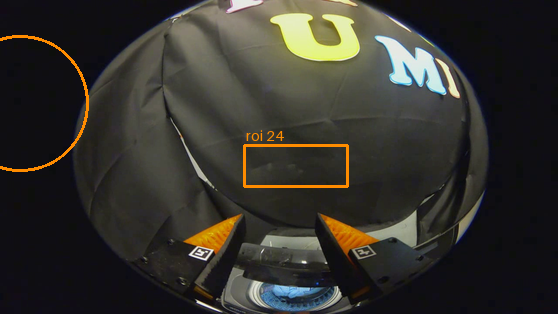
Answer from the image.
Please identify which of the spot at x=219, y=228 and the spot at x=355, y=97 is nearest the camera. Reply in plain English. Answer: The spot at x=219, y=228 and the spot at x=355, y=97 differ in depth, and the closer of them is the spot at x=219, y=228.
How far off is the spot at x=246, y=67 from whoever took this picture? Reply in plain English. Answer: The camera sees the spot at x=246, y=67 at a depth of 12 in.
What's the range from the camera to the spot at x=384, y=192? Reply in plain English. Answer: The camera is separated from the spot at x=384, y=192 by 20 in.
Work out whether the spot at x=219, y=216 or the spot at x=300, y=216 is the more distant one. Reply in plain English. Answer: Of the spot at x=219, y=216 and the spot at x=300, y=216, the camera is farther from the spot at x=300, y=216.
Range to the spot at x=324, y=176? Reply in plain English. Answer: Measured from the camera, the spot at x=324, y=176 is 19 in away.
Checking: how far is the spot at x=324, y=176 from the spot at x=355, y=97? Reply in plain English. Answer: The 3D distance between the spot at x=324, y=176 and the spot at x=355, y=97 comes to 13 in.
